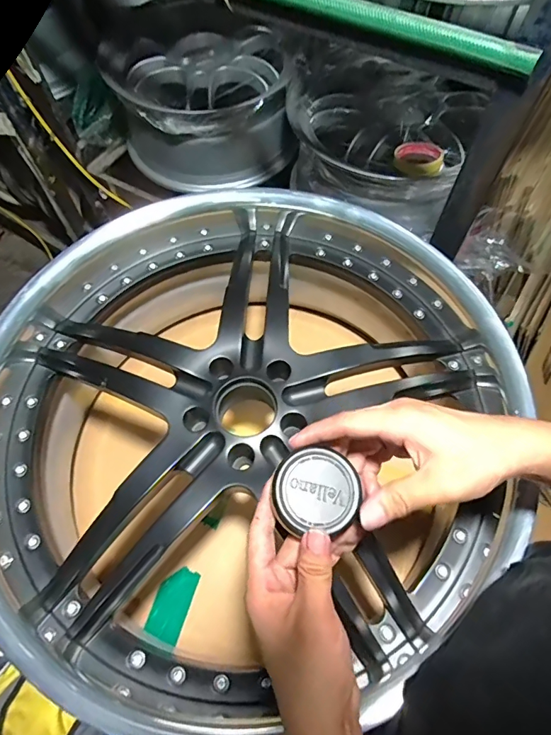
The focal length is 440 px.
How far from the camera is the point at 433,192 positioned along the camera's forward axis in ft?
2.81

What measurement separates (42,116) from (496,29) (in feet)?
3.37

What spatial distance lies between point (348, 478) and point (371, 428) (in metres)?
0.04

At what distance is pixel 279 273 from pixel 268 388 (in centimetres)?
15.8

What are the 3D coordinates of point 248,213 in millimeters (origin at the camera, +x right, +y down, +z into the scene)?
(-39, -222, 642)

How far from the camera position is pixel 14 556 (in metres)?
0.46

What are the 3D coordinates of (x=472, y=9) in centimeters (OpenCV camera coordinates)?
(22.0, -40.1, 49.8)

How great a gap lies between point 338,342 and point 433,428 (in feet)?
1.56

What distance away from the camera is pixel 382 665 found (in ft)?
1.34

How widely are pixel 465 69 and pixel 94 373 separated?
541mm

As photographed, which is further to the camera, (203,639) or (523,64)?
(203,639)

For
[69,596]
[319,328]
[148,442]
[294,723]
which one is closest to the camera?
[294,723]

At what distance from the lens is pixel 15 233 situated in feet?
6.71

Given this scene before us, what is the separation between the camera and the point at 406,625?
42.2 centimetres

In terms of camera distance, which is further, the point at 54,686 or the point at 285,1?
the point at 285,1

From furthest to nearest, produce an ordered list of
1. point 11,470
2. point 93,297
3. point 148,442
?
point 148,442, point 93,297, point 11,470

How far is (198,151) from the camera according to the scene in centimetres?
102.5

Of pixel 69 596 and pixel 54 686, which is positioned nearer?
pixel 54 686

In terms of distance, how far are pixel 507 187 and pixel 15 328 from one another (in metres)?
0.95

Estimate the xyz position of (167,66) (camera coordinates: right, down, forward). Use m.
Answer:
(-0.250, -0.698, 1.030)

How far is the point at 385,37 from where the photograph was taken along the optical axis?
0.51m

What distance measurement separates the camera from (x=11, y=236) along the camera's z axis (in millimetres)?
2100

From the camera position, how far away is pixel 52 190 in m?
1.33
